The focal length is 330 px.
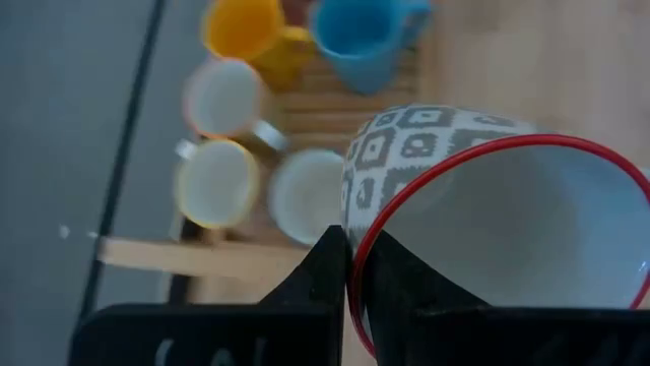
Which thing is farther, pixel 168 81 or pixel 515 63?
pixel 168 81

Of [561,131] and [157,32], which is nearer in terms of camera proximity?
[561,131]

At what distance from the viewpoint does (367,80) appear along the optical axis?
1.185 ft

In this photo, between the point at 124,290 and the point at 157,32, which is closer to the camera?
the point at 124,290

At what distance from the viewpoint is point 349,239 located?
100mm

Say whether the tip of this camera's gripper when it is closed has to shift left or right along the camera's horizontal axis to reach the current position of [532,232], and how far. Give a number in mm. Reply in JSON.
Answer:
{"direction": "right", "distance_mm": 73}

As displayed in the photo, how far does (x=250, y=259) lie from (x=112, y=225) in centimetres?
126.3

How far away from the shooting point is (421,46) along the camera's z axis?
1.269 ft

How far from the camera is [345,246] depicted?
0.296 ft

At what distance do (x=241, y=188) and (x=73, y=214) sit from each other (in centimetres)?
150.6

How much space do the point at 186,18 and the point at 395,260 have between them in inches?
68.59

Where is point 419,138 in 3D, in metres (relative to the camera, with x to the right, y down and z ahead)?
(0.029, -0.015, 0.103)

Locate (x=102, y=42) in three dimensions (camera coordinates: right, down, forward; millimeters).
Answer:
(-1096, -705, 1581)

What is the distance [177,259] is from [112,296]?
1.172m

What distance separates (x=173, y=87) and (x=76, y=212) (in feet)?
2.258

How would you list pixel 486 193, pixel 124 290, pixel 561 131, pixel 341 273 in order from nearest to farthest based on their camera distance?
pixel 341 273 → pixel 486 193 → pixel 561 131 → pixel 124 290

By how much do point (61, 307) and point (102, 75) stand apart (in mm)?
1043

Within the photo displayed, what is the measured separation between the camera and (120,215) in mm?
1369

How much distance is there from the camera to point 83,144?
1.482 metres

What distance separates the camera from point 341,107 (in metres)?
0.413

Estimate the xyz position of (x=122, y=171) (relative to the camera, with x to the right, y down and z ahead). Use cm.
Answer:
(-88.5, -6.9, 140.8)

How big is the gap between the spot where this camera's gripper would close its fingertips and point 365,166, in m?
0.027

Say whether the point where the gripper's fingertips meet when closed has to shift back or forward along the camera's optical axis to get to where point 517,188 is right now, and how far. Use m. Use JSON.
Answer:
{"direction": "forward", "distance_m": 0.020}

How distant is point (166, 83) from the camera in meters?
1.445

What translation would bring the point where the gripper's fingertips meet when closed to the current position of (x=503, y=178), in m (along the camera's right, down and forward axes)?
(0.060, -0.023, 0.021)

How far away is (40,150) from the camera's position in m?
1.532

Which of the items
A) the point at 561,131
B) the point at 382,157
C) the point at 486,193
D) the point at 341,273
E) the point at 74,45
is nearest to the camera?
the point at 341,273
